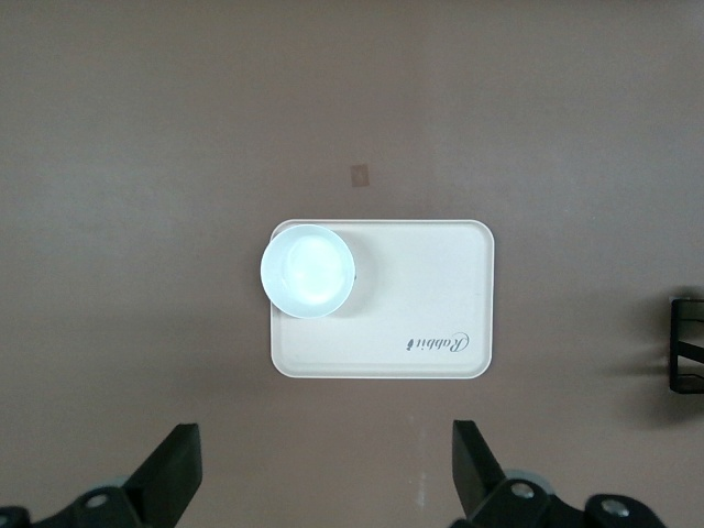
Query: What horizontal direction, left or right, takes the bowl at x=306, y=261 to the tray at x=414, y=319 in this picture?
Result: Right.
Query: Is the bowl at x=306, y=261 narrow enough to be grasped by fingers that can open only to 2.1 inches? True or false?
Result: False.
